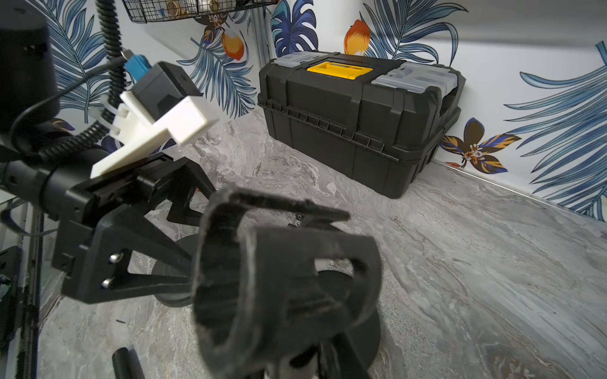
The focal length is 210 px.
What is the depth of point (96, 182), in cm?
15.3
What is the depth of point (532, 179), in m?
0.407
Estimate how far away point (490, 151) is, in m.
0.435
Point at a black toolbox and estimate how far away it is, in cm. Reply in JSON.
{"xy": [367, 113], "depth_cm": 35.8}
